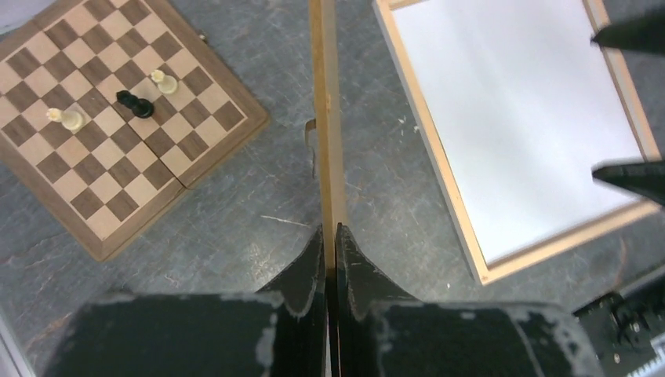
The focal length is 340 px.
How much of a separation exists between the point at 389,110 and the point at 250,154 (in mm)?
209

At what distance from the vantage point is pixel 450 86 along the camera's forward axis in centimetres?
50.5

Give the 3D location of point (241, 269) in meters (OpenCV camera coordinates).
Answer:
(-0.133, 0.108, 0.466)

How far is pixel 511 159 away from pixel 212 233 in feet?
1.47

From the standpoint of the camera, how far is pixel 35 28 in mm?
429

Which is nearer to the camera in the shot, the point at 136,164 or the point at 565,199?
the point at 136,164

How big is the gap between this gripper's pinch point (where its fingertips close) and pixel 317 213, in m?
0.33

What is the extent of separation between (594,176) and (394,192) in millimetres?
325

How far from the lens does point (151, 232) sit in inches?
17.99

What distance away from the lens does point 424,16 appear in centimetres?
50.6

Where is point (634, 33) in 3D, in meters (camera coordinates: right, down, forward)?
(0.171, -0.090, 0.194)

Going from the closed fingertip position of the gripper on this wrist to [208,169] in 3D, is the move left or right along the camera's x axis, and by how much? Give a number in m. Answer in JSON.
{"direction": "left", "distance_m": 0.168}

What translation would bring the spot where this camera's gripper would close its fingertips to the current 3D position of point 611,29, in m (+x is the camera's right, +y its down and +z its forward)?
(0.162, -0.112, 0.048)

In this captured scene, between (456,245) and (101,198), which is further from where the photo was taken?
(456,245)

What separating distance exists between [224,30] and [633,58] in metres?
0.63

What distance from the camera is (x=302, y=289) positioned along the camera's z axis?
8.0cm

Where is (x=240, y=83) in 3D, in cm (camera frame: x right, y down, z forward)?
(-13.1, -14.2, 45.3)

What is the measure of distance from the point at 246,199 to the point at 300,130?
123 millimetres

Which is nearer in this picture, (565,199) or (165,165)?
(165,165)

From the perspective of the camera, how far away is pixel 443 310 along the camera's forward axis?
0.03 metres

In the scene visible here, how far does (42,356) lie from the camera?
1.436 feet

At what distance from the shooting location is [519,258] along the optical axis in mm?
494

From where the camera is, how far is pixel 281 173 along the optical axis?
47.6 centimetres

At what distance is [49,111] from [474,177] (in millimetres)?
553

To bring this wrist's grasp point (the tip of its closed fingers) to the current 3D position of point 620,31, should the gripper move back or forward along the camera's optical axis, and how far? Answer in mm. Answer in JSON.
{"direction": "forward", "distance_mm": 46}
